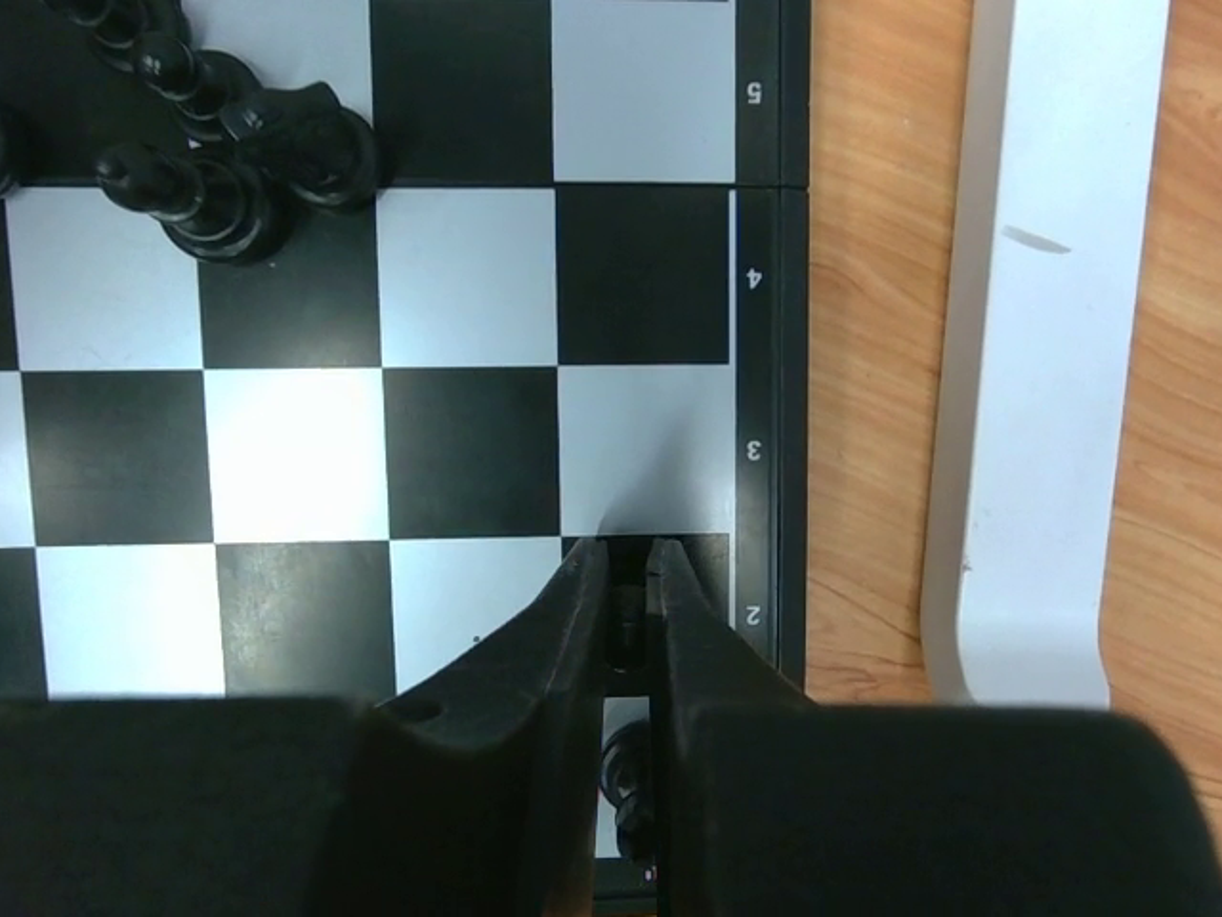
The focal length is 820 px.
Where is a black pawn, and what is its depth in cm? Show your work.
Location: (203, 191)
Opposite edges: (180, 246), (202, 155)
Span in the image = √((202 - 180)² + (246 - 155)²) = 94 px
Actual span ≈ 1.5 cm
Distance from the camera = focal length × actual span / span in the image = 820 × 1.5 / 94 = 13.1 cm
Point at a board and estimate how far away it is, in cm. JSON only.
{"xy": [235, 478], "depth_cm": 14.9}
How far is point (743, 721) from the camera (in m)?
0.033
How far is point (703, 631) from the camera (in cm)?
9.9
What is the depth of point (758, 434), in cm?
15.5
